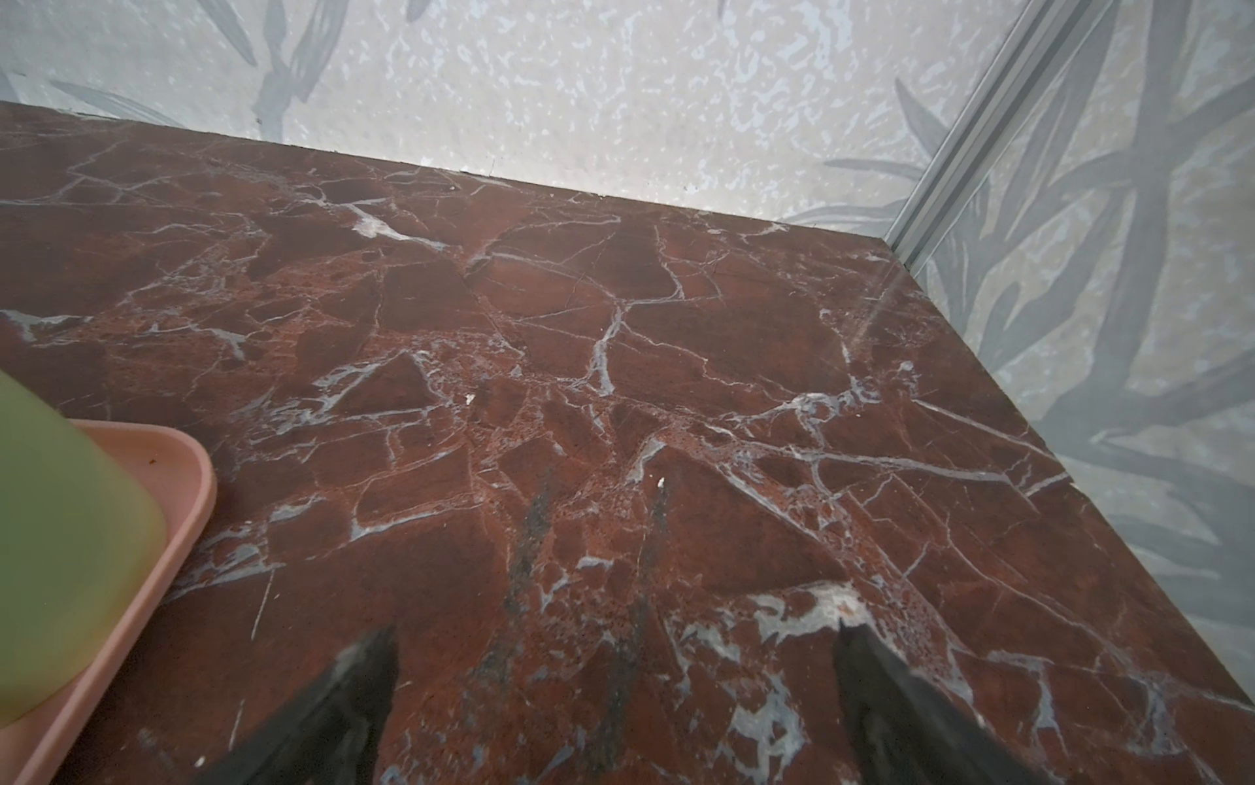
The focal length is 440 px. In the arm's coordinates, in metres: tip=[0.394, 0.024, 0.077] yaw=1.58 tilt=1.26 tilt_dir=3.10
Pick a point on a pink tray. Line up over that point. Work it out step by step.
Pink tray: at (159, 453)
Where the gripper would land: (575, 724)
Gap right in the image ≈ -0.167 m
Gap up in the image ≈ 0.078 m
Image right, in the arm's axes = (cos(yaw), sin(yaw)) = (cos(1.58), sin(1.58)) = (-0.009, 1.000)
Image up, in the arm's axes = (-sin(yaw), cos(yaw)) = (-1.000, -0.009)
Move = gap right × image right + gap up × image up = -0.167 × (-0.009, 1.000) + 0.078 × (-1.000, -0.009) = (-0.076, -0.168) m
Target = tip + move = (0.394, 0.024) + (-0.076, -0.168) = (0.318, -0.144) m
Length of the move = √((-0.076)² + (-0.168)²) = 0.184 m
Lined up before moving (within 0.02 m)? 0.184 ≥ 0.02, so no
